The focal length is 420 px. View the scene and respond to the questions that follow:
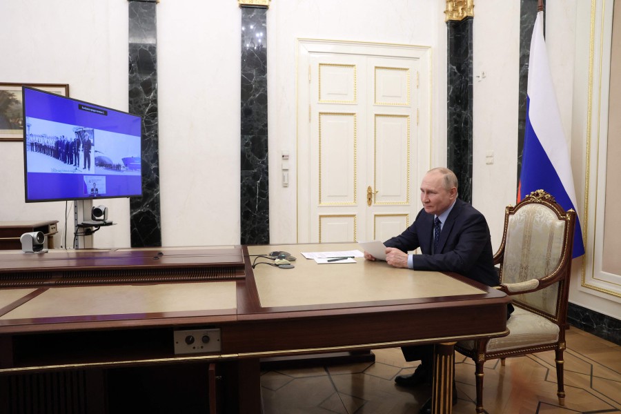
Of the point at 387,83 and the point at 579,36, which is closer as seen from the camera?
the point at 579,36

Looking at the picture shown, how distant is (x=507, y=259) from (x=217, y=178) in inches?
123

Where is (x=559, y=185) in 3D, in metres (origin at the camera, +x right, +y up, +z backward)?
(1.93, 0.17, -3.22)

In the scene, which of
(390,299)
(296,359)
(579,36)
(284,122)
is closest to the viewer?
(390,299)

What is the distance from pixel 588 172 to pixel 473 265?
5.99 feet

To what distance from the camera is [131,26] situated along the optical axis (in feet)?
14.4

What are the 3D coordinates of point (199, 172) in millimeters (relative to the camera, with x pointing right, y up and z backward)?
(-1229, 379, -4625)

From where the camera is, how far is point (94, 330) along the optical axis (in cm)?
113

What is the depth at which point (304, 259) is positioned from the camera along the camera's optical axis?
2150mm

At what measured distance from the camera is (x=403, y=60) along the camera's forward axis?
16.4 ft

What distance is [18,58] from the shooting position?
14.0ft

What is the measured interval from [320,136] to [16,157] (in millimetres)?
3215

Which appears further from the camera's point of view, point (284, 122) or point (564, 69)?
point (284, 122)

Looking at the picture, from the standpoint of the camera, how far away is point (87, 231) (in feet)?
7.98

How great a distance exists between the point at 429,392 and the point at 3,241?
3.68 m

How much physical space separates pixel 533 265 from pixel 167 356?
210cm

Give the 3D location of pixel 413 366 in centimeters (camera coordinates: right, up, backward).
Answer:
(66, -103, -268)

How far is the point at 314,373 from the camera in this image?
2.61 m

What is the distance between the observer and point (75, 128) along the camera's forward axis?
2.19m

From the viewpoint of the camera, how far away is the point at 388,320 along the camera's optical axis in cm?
131

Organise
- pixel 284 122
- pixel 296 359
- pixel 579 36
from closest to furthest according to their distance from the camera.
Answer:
1. pixel 296 359
2. pixel 579 36
3. pixel 284 122

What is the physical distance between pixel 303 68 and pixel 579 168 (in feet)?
9.64
